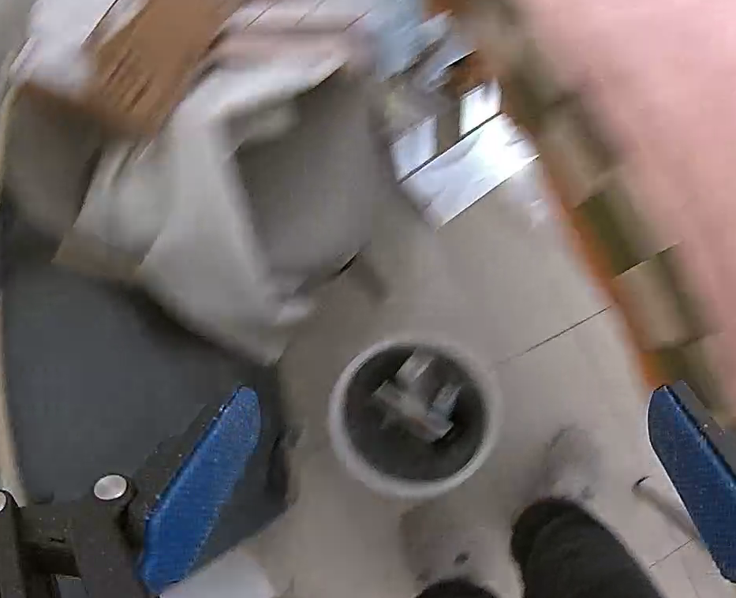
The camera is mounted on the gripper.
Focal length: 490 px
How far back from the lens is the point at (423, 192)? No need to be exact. 1001 millimetres
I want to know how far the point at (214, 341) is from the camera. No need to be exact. 810 millimetres
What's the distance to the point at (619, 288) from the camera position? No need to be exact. 404 millimetres
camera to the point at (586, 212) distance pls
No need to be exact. 402 millimetres
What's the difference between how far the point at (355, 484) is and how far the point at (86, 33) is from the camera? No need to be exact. 581 millimetres
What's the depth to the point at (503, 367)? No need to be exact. 945 millimetres
